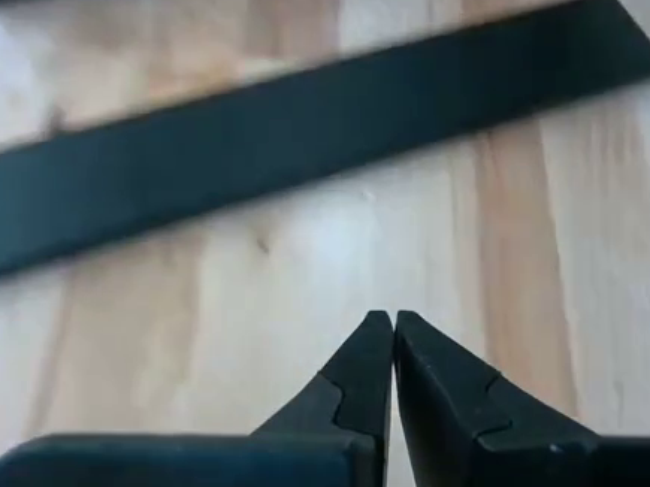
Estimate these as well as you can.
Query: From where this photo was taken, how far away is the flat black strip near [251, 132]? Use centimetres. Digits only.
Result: 20
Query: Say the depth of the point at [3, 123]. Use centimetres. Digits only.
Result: 21
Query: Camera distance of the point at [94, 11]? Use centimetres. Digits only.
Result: 23
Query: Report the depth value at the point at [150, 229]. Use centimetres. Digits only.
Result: 19
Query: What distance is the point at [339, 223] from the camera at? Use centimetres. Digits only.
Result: 19
